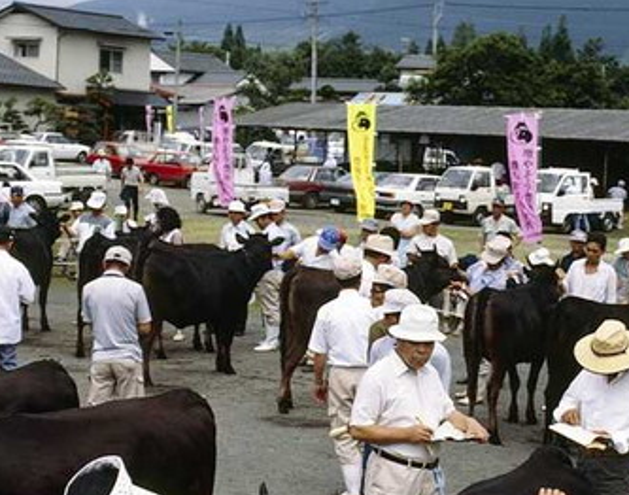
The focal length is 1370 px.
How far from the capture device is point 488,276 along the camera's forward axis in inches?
607

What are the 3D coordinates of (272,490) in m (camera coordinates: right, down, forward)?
(-0.34, 2.00, 11.24)

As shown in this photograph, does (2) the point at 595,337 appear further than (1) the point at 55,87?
No

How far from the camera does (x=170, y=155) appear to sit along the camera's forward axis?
168ft

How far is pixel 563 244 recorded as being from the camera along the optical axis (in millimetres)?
34009

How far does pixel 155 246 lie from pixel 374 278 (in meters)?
5.15

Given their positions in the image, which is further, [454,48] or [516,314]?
[454,48]

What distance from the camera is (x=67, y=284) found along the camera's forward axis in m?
23.5

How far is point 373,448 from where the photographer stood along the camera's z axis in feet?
24.9

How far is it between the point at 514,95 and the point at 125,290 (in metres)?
46.6

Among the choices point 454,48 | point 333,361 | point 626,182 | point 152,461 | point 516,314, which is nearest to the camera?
point 152,461

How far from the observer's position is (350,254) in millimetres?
14361

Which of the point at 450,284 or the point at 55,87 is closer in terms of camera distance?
the point at 450,284

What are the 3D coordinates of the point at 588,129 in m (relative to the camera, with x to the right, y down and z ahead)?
(9.08, -3.90, 45.35)

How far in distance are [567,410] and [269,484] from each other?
4.06 m

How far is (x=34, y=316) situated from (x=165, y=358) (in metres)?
3.44

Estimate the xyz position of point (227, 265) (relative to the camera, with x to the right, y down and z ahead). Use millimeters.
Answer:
(-1049, 223, 16700)

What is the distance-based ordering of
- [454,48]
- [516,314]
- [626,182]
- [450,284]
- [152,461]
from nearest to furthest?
[152,461]
[516,314]
[450,284]
[626,182]
[454,48]

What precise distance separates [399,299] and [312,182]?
31913mm

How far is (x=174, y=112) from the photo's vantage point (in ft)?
234

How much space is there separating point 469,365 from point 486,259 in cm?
170

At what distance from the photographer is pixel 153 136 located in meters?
67.0

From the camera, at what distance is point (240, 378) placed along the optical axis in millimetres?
16102
